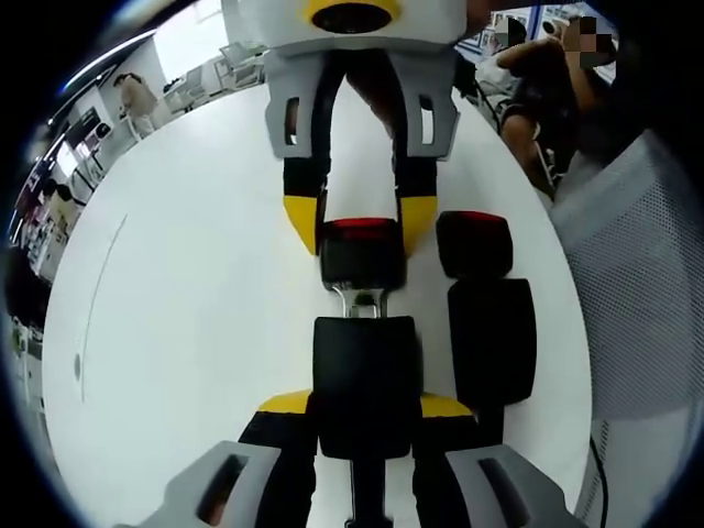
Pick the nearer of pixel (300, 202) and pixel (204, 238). Pixel (300, 202).
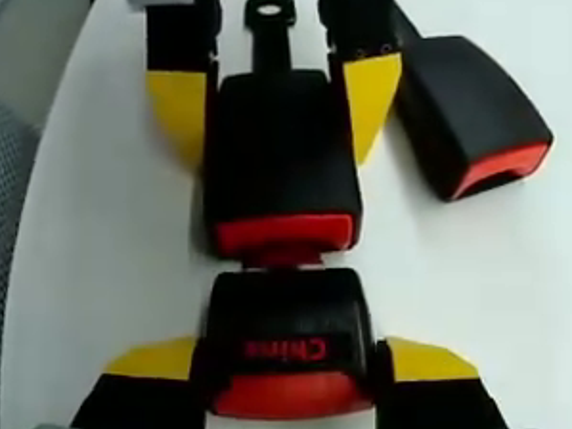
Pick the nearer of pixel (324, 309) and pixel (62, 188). Pixel (324, 309).
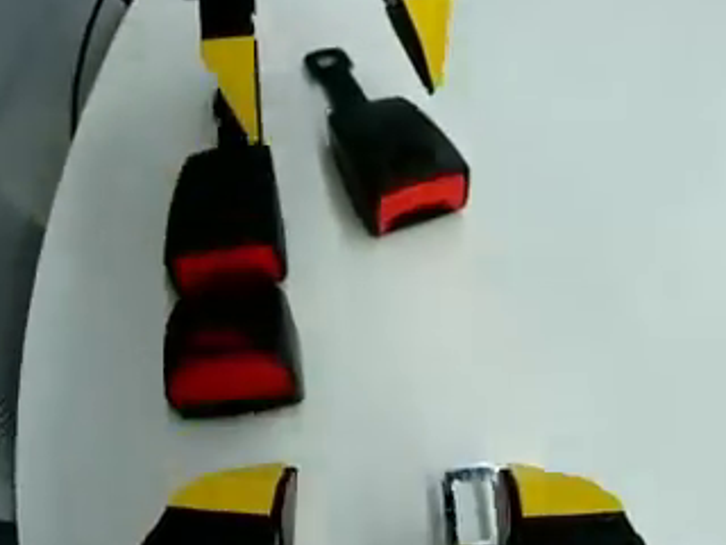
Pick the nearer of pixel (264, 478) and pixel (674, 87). Pixel (264, 478).
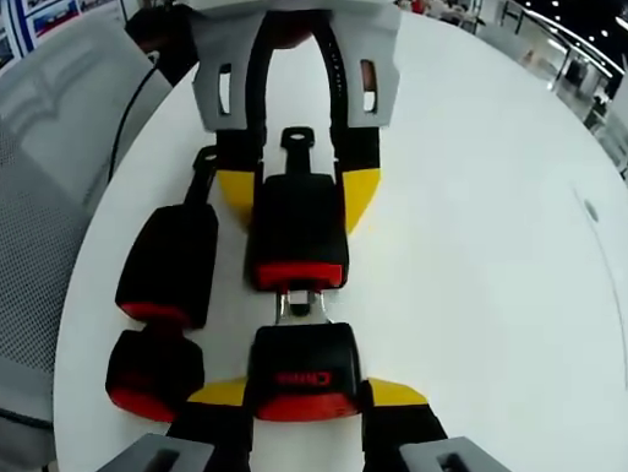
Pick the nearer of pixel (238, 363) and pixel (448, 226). Pixel (238, 363).
